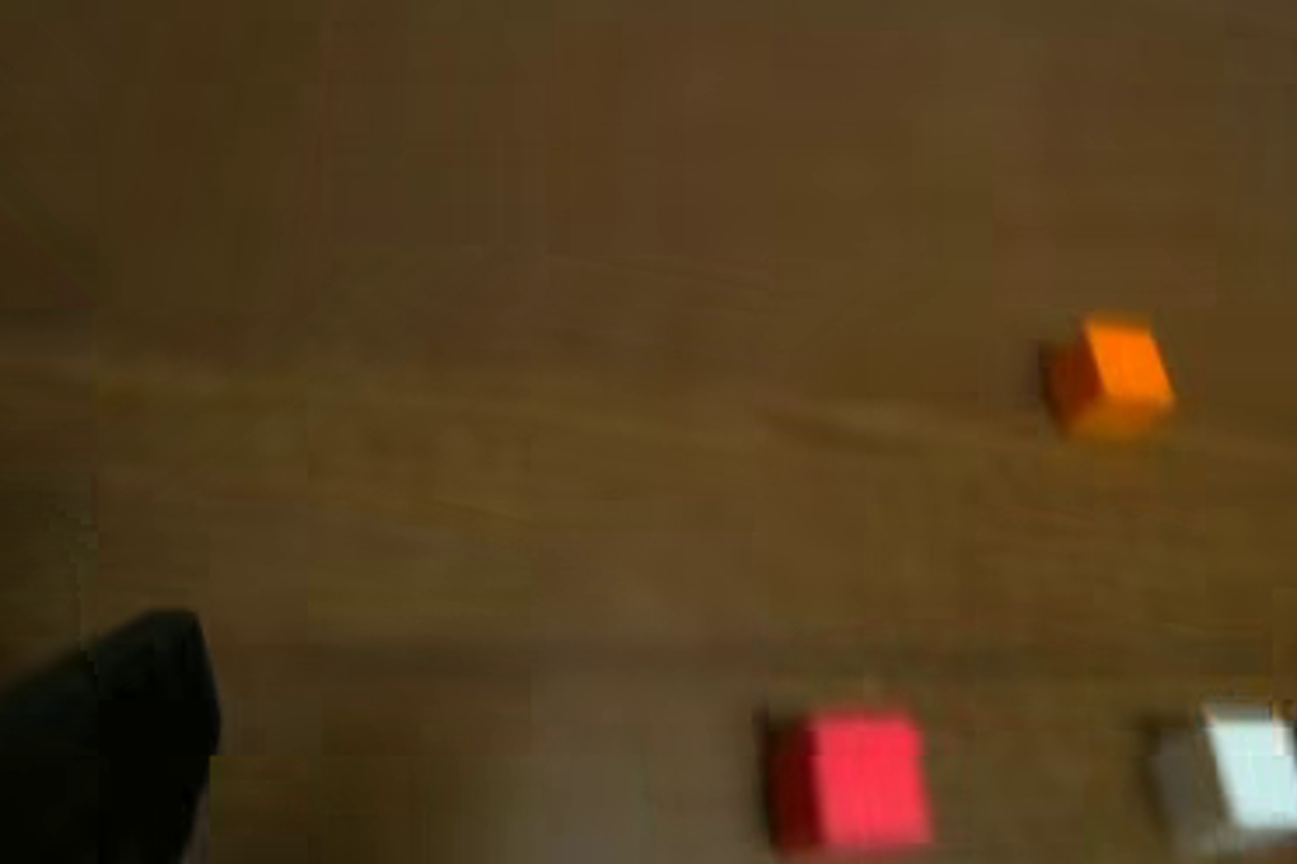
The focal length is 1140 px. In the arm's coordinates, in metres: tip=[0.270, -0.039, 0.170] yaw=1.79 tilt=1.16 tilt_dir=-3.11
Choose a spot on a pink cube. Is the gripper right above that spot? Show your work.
Pink cube: at (847, 781)
Spot straight below the gripper: below the image
Error right in the image ≈ 0.082 m
Error up in the image ≈ 0.035 m
Image right, in the arm's axes = (cos(yaw), sin(yaw)) = (cos(1.79), sin(1.79)) = (-0.217, 0.976)
Image up, in the arm's axes = (-sin(yaw), cos(yaw)) = (-0.976, -0.217)
Move = error right * image right + error up * image up = 0.082 * (-0.217, 0.976) + 0.035 * (-0.976, -0.217) = (-0.052, 0.072) m
Target = tip + move = (0.270, -0.039) + (-0.052, 0.072) = (0.218, 0.033) m
Distance to move = sqrt((-0.052)^2 + 0.072^2) = 0.089 m
Lined up (within 0.02 m)? 0.089 >= 0.02, so no
